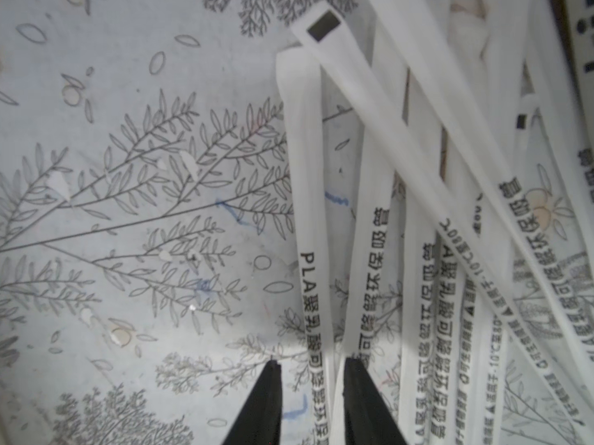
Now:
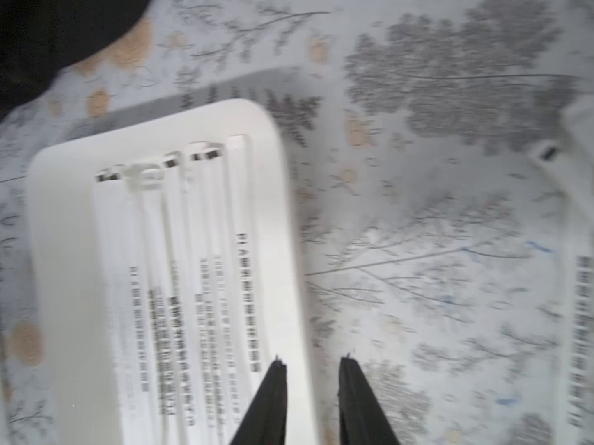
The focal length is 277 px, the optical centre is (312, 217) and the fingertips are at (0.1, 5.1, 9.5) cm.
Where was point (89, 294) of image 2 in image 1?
out of view
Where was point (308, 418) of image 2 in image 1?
out of view
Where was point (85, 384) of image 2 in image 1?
out of view
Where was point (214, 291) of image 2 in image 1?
out of view
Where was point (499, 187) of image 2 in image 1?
[267, 92]
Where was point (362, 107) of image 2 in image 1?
out of view
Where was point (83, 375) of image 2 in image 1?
out of view
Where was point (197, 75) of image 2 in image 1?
out of view
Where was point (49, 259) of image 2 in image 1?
out of view
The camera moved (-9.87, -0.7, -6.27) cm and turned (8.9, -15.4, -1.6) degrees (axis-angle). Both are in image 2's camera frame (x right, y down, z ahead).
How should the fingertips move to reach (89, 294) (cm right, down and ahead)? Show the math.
In image 1: out of view, so can't triangulate
Estimated depth ≈ 21.4 cm
Right of the camera ≈ -17.3 cm
Down from the camera ≈ 5.6 cm
From the fingertips = (right, down, depth) - fingertips = (-17.3, 5.6, 21.4) - (0.1, 5.1, 9.5) = (-17.4, 0.5, 11.9) cm
If I closed now, would that point be between the fingertips? no
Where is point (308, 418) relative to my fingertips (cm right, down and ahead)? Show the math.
In image 1: out of view, so can't triangulate
Estimated depth ≈ 19.1 cm
Right of the camera ≈ -0.3 cm
Down from the camera ≈ 12.9 cm
From the fingertips = (right, down, depth) - fingertips = (-0.3, 12.9, 19.1) - (0.1, 5.1, 9.5) = (-0.4, 7.8, 9.6) cm
If I closed now, would that point be between the fingertips? no
